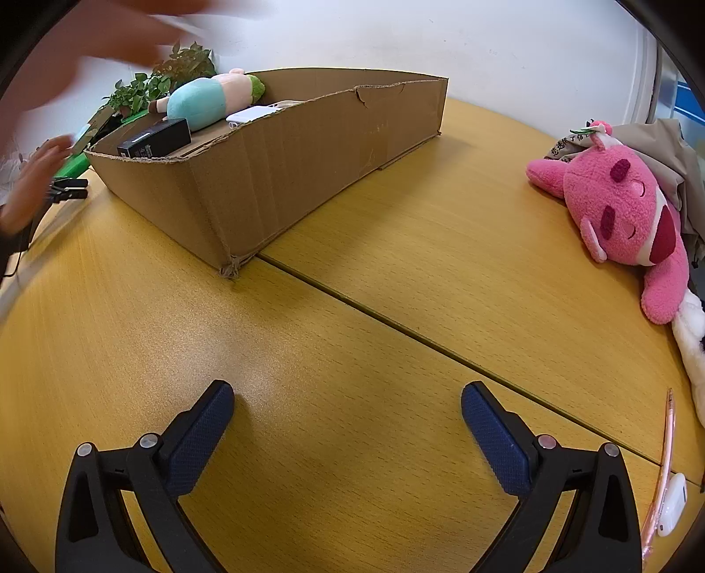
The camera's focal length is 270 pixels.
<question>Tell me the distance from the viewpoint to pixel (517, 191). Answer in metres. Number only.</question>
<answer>0.227</answer>
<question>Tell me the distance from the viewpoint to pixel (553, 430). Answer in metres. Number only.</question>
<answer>0.095</answer>
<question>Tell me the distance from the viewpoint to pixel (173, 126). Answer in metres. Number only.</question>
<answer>0.255</answer>
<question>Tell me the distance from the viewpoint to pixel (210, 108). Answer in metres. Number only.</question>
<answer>0.300</answer>
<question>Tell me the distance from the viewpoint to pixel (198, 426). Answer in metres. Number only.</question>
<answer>0.075</answer>
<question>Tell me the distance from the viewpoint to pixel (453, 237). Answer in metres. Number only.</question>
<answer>0.174</answer>
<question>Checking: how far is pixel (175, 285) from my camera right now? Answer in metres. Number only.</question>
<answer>0.150</answer>
